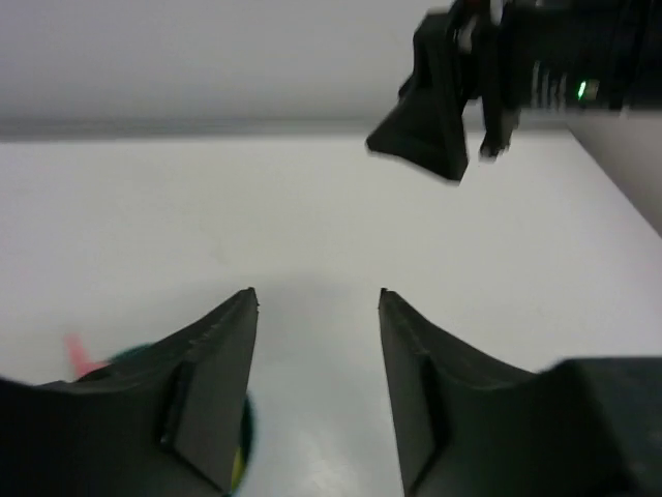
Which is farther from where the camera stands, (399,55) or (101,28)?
(399,55)

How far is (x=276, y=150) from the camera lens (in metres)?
0.631

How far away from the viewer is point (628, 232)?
2.234ft

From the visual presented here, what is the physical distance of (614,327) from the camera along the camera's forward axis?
1.808 ft

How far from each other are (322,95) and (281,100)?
0.070 metres

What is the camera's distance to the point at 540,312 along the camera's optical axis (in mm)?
542

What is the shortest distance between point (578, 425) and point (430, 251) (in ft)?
1.787

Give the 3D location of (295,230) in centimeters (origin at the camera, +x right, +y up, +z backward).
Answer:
(-5.3, 2.5, -54.5)

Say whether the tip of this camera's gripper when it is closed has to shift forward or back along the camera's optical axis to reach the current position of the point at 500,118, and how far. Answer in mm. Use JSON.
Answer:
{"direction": "forward", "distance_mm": 63}

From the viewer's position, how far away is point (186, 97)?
633 millimetres

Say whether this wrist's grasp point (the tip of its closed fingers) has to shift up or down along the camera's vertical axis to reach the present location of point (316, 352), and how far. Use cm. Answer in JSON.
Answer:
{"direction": "down", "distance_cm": 9.6}

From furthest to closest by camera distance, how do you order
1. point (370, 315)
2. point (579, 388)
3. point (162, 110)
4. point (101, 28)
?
point (162, 110), point (101, 28), point (370, 315), point (579, 388)

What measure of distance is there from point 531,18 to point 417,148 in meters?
0.091

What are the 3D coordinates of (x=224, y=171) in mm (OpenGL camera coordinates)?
(-159, 112, -584)

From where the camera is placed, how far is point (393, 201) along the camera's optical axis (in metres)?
0.615

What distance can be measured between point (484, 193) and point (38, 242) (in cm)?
63.0

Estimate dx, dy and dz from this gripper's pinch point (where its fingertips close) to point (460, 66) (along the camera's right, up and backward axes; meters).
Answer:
(0.068, 0.107, -0.047)

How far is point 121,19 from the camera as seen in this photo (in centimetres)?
52.5

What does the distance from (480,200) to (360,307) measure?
30.0cm

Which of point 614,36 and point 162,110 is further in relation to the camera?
point 162,110

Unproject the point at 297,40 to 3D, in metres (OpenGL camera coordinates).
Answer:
(-0.057, 0.314, -0.608)

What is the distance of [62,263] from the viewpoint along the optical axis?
1.489ft

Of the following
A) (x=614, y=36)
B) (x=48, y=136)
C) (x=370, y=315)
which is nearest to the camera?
(x=614, y=36)

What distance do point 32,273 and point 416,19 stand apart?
629 millimetres

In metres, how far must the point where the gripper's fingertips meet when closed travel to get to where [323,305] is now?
0.341

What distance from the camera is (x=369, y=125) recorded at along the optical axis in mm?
724

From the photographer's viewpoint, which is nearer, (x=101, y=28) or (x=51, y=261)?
(x=51, y=261)
